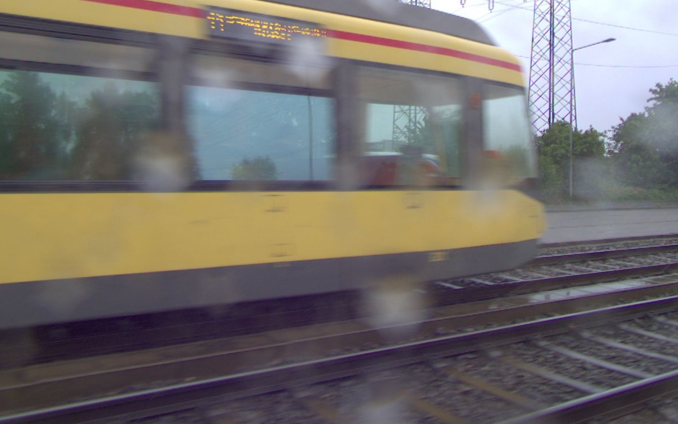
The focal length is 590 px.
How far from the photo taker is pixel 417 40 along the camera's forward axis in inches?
252

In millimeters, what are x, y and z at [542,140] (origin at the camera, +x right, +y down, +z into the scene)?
(2625, -899, 7730)

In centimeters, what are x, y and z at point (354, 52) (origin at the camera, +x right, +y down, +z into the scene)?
(16, -156, 586)

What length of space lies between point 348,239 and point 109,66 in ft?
11.3

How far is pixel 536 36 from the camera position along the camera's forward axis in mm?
8076

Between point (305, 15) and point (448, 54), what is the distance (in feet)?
6.33

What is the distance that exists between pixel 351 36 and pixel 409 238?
2.14 meters

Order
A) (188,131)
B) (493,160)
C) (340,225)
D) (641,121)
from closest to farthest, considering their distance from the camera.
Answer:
(340,225)
(493,160)
(188,131)
(641,121)

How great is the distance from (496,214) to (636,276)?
2.87 meters

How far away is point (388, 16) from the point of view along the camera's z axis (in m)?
6.40

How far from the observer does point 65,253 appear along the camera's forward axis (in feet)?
14.5

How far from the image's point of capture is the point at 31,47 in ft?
20.1

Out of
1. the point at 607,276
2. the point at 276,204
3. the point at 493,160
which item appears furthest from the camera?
the point at 607,276

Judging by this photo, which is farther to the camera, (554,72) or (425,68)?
(554,72)

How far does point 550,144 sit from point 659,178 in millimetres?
38539

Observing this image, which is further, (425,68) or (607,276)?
(607,276)

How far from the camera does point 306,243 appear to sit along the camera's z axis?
18.6 feet

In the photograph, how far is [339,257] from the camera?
588 cm

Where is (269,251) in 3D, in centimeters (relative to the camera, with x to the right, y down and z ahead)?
(-65, 34, 543)

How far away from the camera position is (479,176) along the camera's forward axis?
6975 millimetres

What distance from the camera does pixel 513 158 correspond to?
7462mm

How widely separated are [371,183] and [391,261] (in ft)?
2.88

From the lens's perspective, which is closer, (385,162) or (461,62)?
(385,162)
